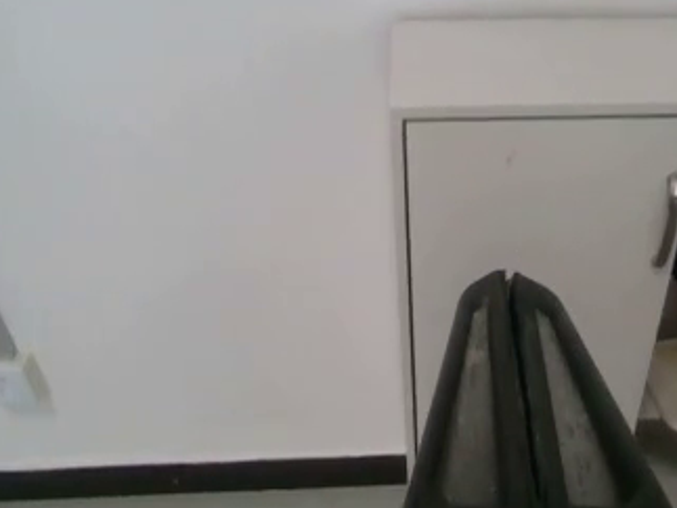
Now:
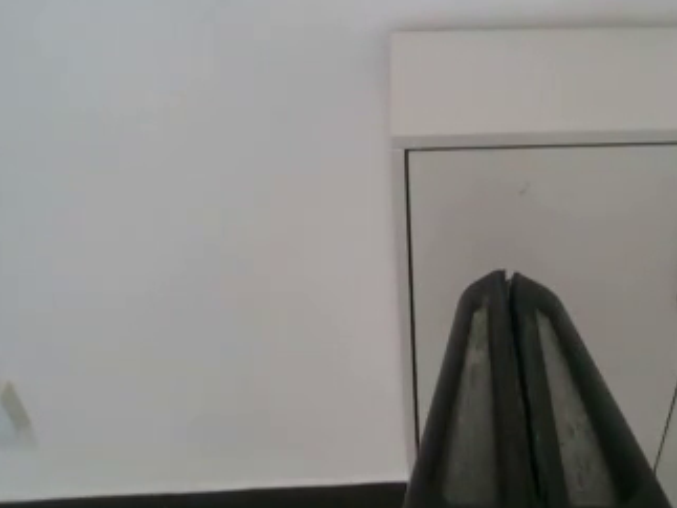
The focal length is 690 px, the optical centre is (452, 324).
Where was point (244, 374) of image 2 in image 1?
[252, 347]
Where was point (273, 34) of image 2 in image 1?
[283, 23]
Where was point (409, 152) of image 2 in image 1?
[407, 122]
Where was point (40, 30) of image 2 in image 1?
[69, 19]
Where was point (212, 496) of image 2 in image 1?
[221, 466]
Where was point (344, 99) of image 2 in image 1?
[349, 85]
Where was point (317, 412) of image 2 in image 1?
[321, 385]
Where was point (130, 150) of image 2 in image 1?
[150, 131]
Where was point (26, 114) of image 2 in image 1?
[54, 97]
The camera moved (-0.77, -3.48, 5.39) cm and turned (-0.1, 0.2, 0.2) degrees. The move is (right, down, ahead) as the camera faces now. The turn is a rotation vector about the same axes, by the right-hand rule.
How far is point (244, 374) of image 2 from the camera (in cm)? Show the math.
Match in image 1: (252, 347)
Lens distortion: small
With the camera's turn undone = (252, 347) rotated by (0.1, -0.2, -0.2) degrees = (249, 347)
Parallax in y = 347 - 374 = -27 px
Pixels from centre = 347 - 324 = 23 px
Depth = (focal length × move down - pixels from centre × move ahead) / parallax = (690 × (-3.48) - 23 × 5.39) / (-27) = (-2401.2 - 123.97) / (-27) = -2525.17 / (-27) = 93.5 cm
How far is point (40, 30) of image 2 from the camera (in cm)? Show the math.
Match in image 1: (69, 19)
Lens distortion: small
With the camera's turn undone = (69, 19) rotated by (0.1, -0.2, -0.2) degrees = (64, 18)
Parallax in x = 64 - 40 = 24 px
Pixels from centre = 64 - 452 = -388 px
Depth = (focal length × move right - pixels from centre × move ahead) / parallax = (690 × (-0.77) - (-388) × 5.39) / 24 = (-531.3 - (-2091.32)) / 24 = 1560.02 / 24 = 65.0 cm
